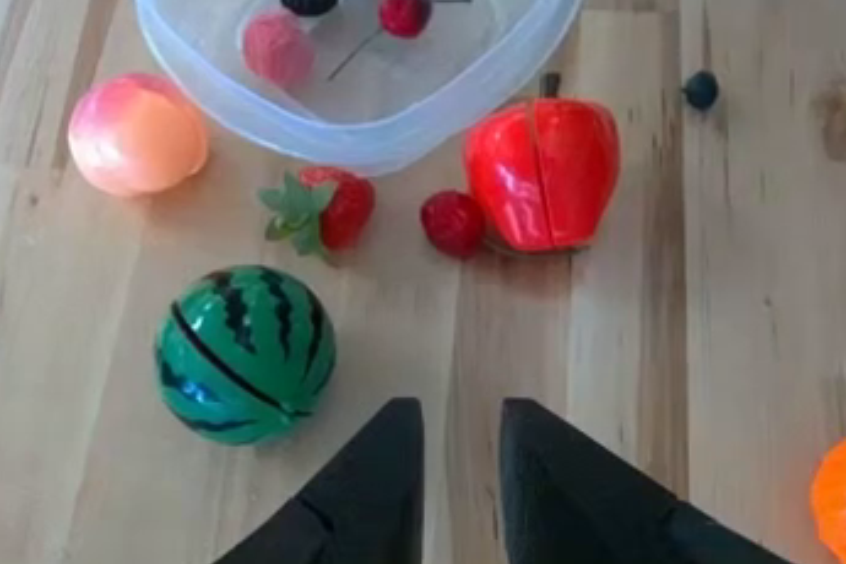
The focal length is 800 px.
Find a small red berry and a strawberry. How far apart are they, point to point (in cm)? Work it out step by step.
Small red berry: at (449, 217), depth ~ 30.6 cm
Strawberry: at (324, 204), depth ~ 30.4 cm
Offset across the image ~ 4.8 cm
Depth offset = 30.6 - 30.4 = 0.2 cm
Straight-line distance = sqrt(offset across the image**2 + depth offset**2) = sqrt(4.8**2 + 0.2**2) = 4.8 cm
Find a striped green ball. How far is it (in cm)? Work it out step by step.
Position in the image: (246, 342)
Edge pixels: (203, 435), (284, 273)
Span in the image = sqrt((284 - 203)**2 + (435 - 273)**2) = 181 px
Real span ~ 6.0 cm
Distance from the camera = focal length * real span / span in the image = 800 * 6.0 / 181 = 26.5 cm
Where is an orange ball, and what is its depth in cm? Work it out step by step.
Position in the image: (138, 126)
Edge pixels: (71, 151), (202, 118)
Span in the image = sqrt((202 - 71)**2 + (151 - 118)**2) = 135 px
Real span ~ 5.3 cm
Distance from the camera = focal length * real span / span in the image = 800 * 5.3 / 135 = 31.4 cm
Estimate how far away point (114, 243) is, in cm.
33.4
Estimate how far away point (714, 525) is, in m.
0.070
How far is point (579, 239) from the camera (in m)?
0.291
